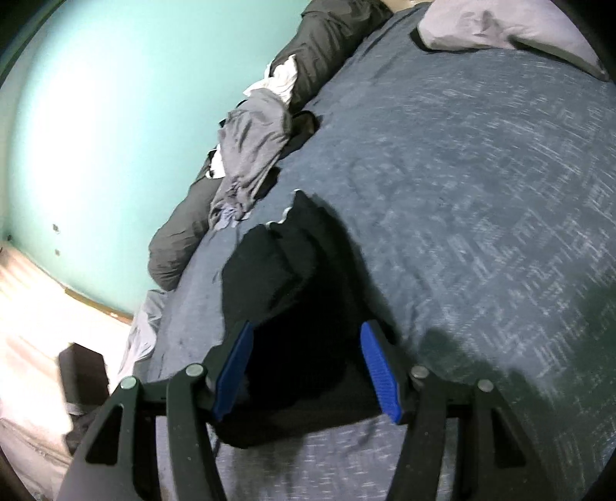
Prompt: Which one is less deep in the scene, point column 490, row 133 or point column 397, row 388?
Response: point column 397, row 388

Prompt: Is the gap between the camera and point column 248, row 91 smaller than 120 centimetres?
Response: yes

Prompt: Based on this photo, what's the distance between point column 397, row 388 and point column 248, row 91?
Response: about 115.8 centimetres

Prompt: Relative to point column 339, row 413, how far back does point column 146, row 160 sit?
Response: about 84.8 centimetres

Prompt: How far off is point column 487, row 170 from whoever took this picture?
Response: about 13.1 centimetres

